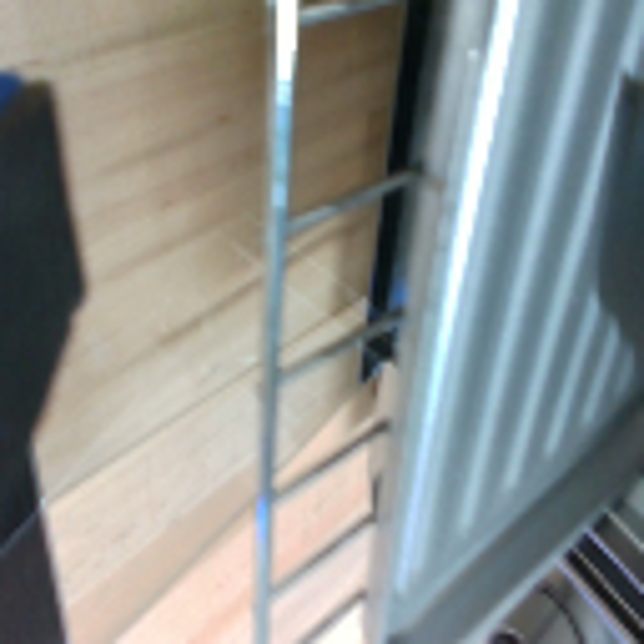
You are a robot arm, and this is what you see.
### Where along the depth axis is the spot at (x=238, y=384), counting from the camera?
It's 26.1 centimetres away.

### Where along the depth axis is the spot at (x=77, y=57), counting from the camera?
It's 16.4 centimetres away.

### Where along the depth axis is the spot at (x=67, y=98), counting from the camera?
It's 16.6 centimetres away.

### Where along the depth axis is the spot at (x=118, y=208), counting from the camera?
It's 19.0 centimetres away.

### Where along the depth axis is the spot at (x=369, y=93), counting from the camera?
It's 24.6 centimetres away.

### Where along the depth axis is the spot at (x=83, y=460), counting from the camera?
It's 21.8 centimetres away.

